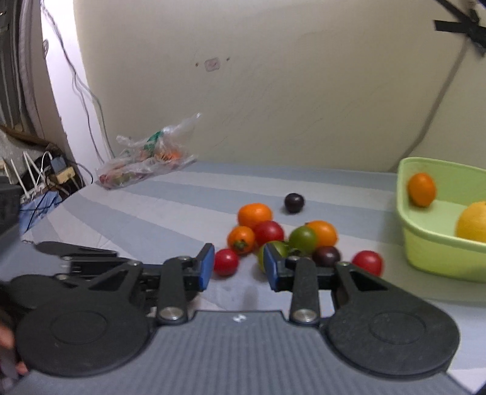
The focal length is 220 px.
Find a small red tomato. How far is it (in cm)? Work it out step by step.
Location: (225, 261)
Edge pixels: (225, 277), (228, 248)
Size in the image = √((228 − 225)² + (277 − 248)²) = 29 px
Real size ≈ 2.7 cm
Distance from the camera = focal length × real size / size in the image = 220 × 2.7 / 29 = 20.5 cm
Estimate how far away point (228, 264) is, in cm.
19.2
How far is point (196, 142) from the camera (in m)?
0.51
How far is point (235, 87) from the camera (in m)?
0.40
